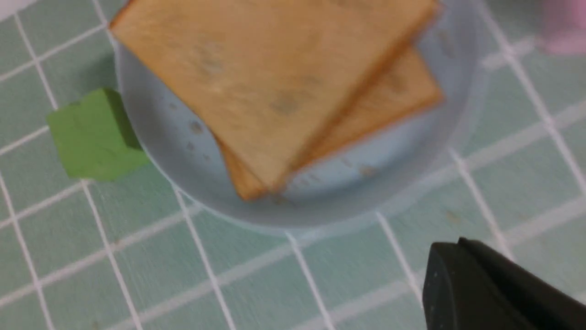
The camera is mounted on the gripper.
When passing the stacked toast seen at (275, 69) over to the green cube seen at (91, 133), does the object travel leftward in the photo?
yes
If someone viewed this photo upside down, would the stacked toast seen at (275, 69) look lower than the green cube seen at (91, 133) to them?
yes
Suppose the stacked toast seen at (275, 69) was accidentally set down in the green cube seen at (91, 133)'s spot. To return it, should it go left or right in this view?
right
